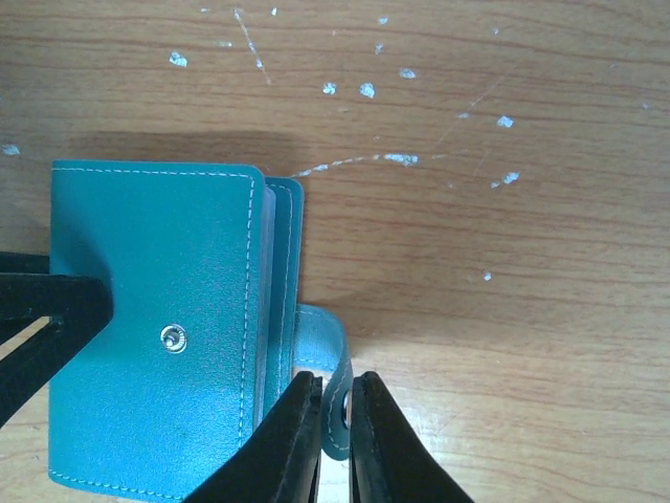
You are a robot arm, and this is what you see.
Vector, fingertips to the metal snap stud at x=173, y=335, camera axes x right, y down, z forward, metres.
[-0.049, -0.007, 0.026]
